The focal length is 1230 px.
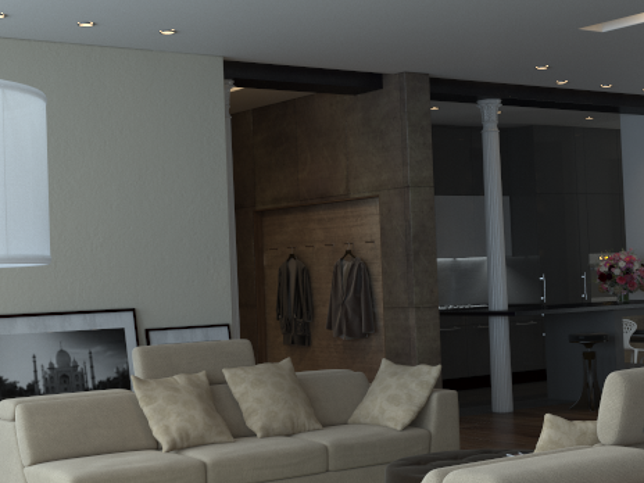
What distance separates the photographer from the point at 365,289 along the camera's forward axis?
10.8 m

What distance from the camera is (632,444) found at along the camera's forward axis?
14.4 ft

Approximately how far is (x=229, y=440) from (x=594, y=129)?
930 centimetres

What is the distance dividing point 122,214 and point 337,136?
293 centimetres

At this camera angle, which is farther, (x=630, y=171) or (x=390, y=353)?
(x=630, y=171)

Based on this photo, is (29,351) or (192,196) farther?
(192,196)

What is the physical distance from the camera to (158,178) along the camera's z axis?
8.87m

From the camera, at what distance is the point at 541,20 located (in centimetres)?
840

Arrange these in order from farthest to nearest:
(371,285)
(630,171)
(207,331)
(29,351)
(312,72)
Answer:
1. (630,171)
2. (371,285)
3. (312,72)
4. (207,331)
5. (29,351)

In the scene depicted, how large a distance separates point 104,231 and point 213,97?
1.36 m

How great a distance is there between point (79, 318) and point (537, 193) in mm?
7377

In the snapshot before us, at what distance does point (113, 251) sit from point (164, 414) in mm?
2124

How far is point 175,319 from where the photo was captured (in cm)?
890

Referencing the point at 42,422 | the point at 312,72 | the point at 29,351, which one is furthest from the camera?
the point at 312,72

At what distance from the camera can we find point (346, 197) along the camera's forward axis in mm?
10960

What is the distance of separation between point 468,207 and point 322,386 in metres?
6.97

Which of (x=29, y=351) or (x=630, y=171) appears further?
(x=630, y=171)

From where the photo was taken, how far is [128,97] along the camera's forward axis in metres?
8.75

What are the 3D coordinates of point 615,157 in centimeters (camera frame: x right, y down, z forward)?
(361, -103, 1523)

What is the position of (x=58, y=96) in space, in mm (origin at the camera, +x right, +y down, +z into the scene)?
(-1814, -1000, 8437)

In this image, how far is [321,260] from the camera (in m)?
11.5

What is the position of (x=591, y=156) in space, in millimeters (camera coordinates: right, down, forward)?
(3267, -1035, 14980)

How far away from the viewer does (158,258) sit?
8.84 m
